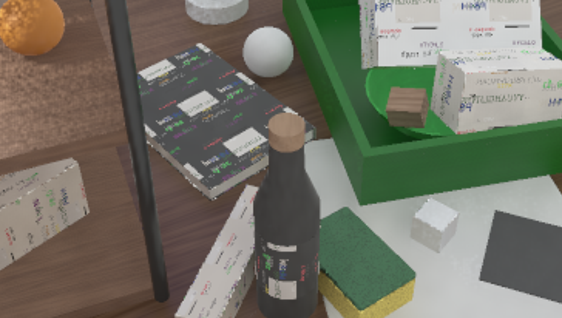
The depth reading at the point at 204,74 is 1056 millimetres.
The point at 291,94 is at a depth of 1055 millimetres.
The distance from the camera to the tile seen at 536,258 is 856 millimetres.
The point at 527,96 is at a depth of 887 millimetres.
